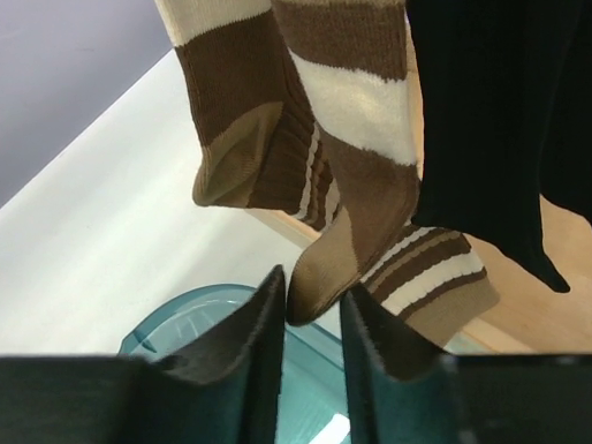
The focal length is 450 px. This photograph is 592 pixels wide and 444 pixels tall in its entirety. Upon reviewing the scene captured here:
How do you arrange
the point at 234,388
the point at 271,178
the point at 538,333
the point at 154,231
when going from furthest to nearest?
the point at 154,231 > the point at 538,333 > the point at 271,178 > the point at 234,388

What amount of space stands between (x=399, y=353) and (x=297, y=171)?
13.0 centimetres

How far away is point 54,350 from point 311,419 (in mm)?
257

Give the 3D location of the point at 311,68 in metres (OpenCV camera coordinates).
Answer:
(0.003, -0.032, 0.092)

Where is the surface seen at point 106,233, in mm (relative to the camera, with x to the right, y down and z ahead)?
(-199, 12, 483)

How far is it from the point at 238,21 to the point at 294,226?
23.0 cm

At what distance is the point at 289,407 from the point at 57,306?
26.5 centimetres

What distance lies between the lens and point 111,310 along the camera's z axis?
431 millimetres

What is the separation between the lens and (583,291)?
12.15 inches

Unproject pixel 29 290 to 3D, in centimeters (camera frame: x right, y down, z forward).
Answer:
(-27.5, 7.0, 47.5)

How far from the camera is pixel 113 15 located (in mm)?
619

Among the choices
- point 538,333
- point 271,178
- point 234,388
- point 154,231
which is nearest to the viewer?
point 234,388

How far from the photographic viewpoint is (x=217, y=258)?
1.391ft

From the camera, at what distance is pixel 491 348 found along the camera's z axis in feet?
0.883

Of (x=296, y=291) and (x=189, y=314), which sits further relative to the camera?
(x=189, y=314)

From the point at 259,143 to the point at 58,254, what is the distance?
15.52 inches

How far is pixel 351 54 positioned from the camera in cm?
8.6

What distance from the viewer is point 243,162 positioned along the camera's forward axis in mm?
178

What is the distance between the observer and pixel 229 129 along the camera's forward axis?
6.29 inches

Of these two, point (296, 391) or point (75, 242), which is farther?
point (75, 242)

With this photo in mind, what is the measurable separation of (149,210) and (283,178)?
320mm

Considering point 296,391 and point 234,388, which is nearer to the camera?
point 234,388

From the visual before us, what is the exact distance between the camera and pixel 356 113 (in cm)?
9.4
